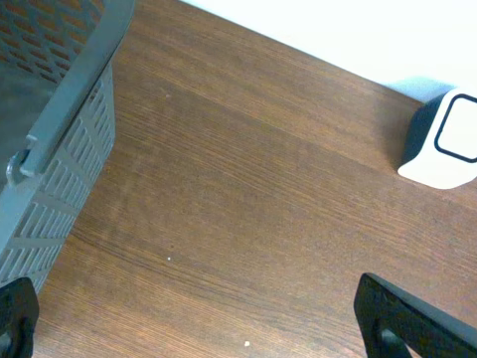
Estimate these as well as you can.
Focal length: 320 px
Question: Quick one: fingertip distance to the grey basket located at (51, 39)?
1. 38.0 cm 2. 76.4 cm
Answer: 1.

